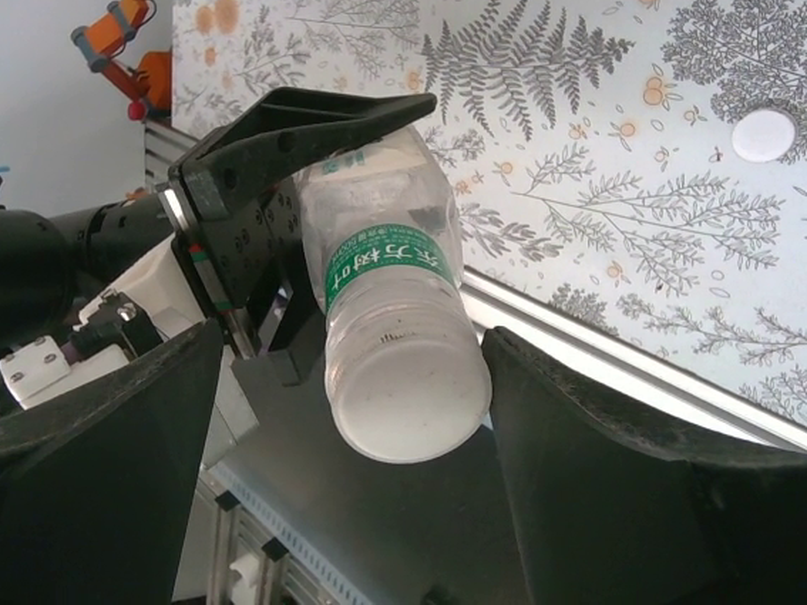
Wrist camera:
- Give the depth of the bottle relative to the camera.
- 15.5 cm
- With respect to the gripper, is the bottle located on the left or on the right?
- right
- Fingertips: closer than 13 cm to the rail?
- no
